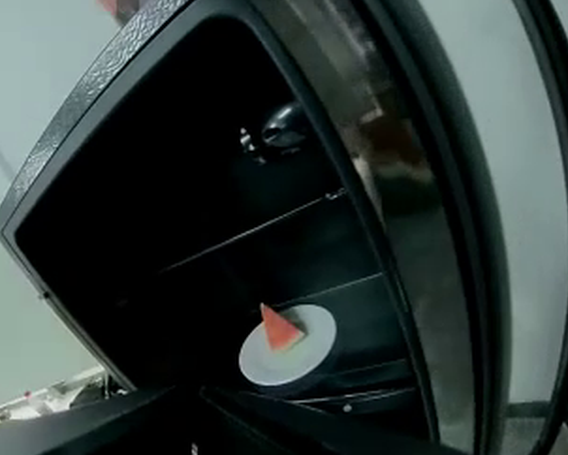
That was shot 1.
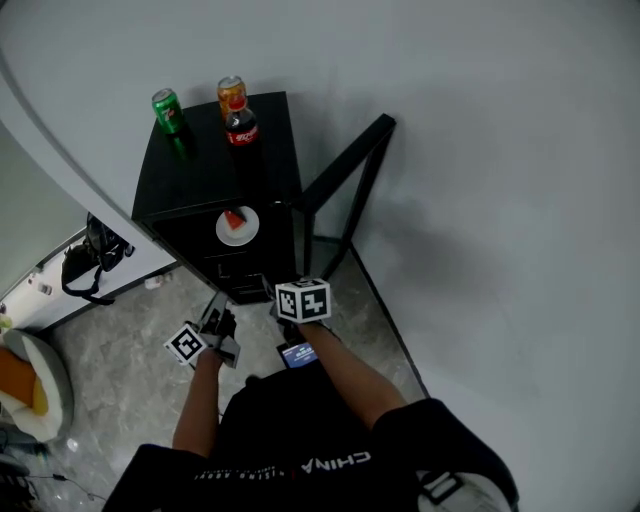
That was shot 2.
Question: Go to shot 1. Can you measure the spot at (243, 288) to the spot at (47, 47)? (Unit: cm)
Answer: 70.3 cm

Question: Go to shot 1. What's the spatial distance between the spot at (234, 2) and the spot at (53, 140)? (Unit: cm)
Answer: 17.2 cm

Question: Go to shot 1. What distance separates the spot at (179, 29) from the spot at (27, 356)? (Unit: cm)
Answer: 152.6 cm

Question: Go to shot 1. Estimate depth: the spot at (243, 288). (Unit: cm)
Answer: 57.0 cm

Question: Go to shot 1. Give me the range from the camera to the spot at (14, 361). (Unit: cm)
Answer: 89.4 cm

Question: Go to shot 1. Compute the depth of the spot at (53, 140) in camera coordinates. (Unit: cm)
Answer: 17.4 cm

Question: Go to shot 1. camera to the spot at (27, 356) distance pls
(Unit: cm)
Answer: 88.8 cm

